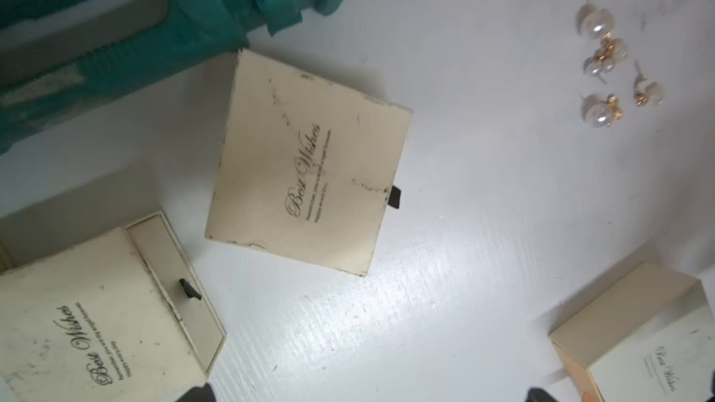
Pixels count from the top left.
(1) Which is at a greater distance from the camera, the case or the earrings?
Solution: the earrings
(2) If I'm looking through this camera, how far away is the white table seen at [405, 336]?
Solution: 204 mm
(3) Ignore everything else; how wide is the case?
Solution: 76 mm
